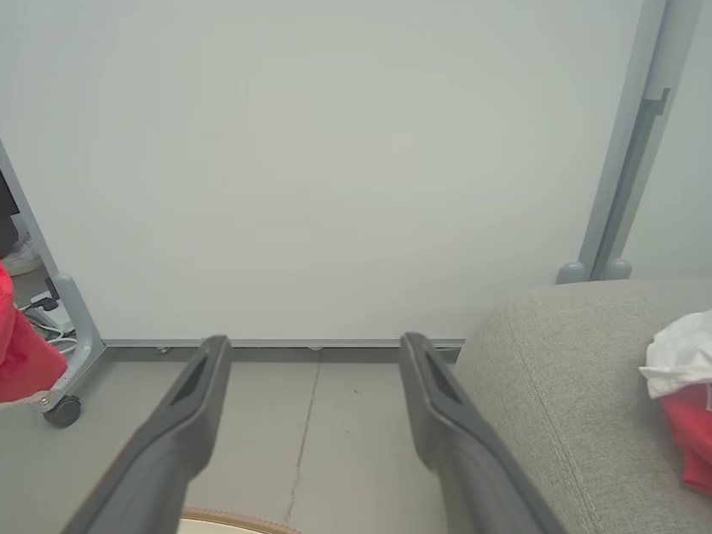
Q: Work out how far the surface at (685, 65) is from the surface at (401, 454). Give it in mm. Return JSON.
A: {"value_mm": 674}
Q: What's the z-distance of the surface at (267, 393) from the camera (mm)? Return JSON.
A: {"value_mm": 797}
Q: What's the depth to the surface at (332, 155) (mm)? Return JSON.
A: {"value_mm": 654}
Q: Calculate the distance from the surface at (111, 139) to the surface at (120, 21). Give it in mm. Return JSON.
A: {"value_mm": 172}
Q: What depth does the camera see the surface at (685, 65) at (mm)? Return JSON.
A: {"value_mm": 598}
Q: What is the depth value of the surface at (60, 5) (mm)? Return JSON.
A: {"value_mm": 542}
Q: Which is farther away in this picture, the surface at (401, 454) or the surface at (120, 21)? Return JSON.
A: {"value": "surface at (401, 454)"}
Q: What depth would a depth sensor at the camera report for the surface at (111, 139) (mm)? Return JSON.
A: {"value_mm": 636}
